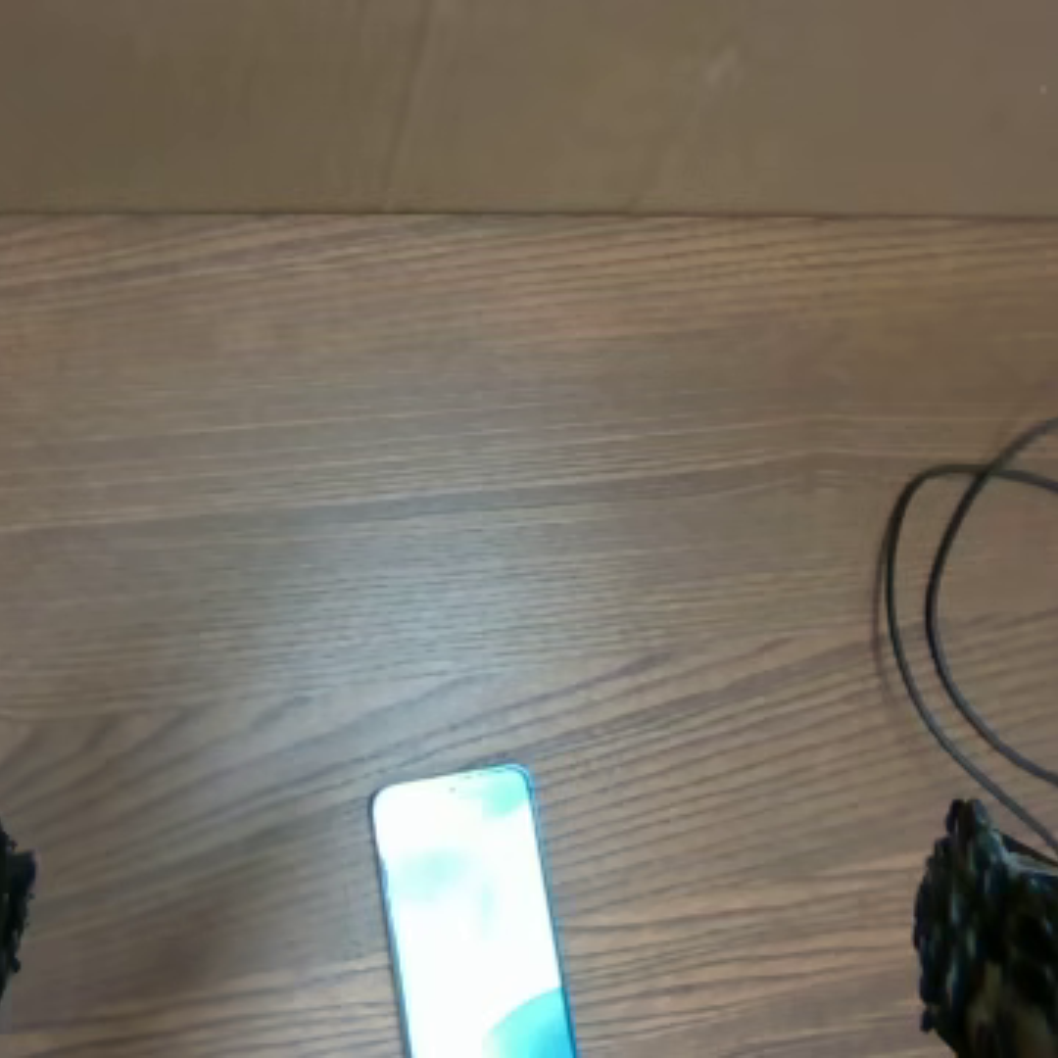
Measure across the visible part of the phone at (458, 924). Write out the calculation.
Physical size ≈ 7.3 cm
Endpoints: (391, 936), (547, 909)
Size in the image = √((547 - 391)² + (936 - 909)²) = 158 px
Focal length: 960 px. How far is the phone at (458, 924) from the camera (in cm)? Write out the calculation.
Distance from the camera = focal length × physical size / size in the image = 960 × 7.3 / 158 = 44.4 cm
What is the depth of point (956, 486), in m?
0.566
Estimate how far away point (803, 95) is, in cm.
48.4
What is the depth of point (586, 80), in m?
0.452
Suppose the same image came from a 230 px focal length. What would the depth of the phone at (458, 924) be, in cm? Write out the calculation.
Distance from the camera = focal length × physical size / size in the image = 230 × 7.3 / 158 = 10.6 cm
